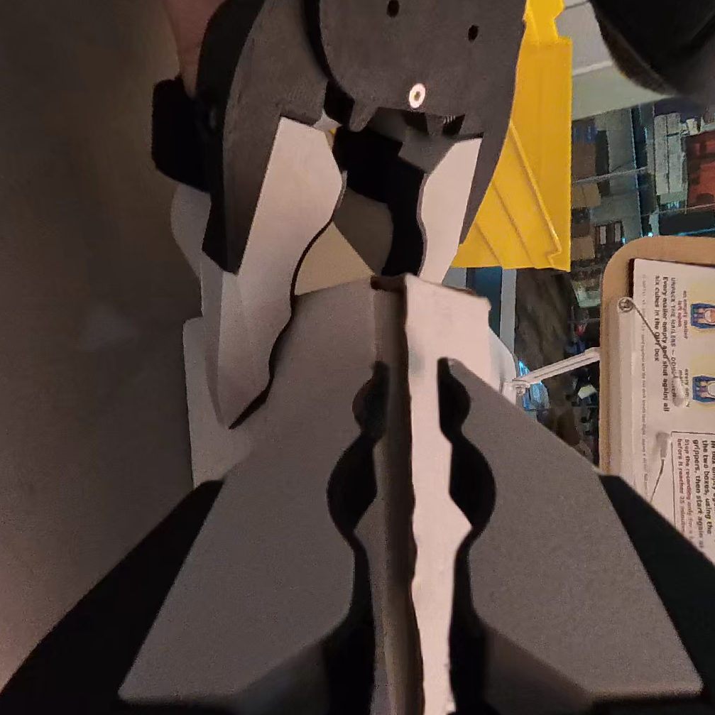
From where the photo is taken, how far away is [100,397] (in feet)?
0.652

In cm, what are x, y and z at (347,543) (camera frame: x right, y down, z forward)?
(-0.1, 2.8, 8.2)

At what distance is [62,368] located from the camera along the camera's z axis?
18.9 centimetres

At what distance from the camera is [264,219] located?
0.505 feet

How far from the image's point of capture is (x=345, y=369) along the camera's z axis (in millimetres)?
160

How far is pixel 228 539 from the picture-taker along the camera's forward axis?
8.4cm

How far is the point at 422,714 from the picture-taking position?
0.138 metres

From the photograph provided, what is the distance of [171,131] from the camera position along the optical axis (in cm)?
16.2

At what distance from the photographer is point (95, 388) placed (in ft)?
0.648

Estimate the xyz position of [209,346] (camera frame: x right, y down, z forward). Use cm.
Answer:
(-4.2, -0.2, 17.8)

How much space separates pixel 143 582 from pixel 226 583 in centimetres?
1.2

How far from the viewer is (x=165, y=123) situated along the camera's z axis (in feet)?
0.534

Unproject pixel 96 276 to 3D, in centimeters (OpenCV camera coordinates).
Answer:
(-8.4, -2.4, 20.4)
